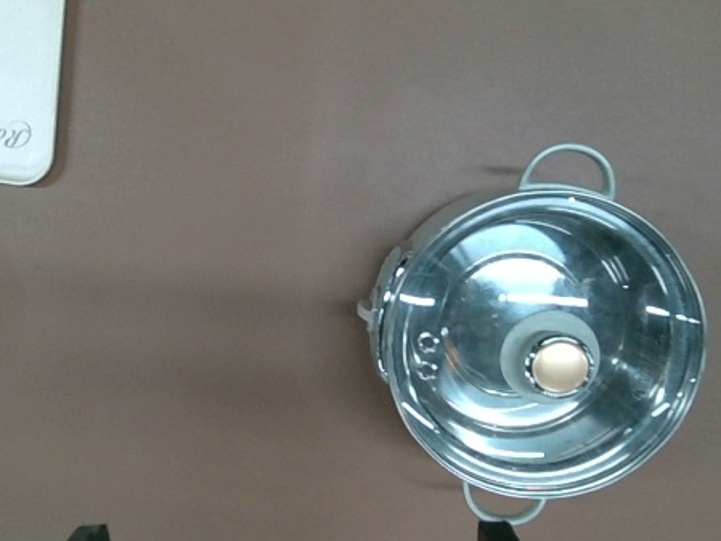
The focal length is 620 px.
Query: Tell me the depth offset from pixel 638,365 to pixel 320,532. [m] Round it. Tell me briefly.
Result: The gap is 0.11 m.
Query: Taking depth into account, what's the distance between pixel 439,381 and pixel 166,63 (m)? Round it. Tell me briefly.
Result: Roughly 0.39 m.
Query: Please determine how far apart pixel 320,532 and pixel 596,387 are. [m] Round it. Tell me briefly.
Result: Close to 0.31 m.
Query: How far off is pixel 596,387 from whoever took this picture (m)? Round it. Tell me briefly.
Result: 0.54 m, roughly.
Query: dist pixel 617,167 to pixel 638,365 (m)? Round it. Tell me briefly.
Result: Roughly 0.19 m.
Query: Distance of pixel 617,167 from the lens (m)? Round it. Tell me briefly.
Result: About 0.59 m from the camera.
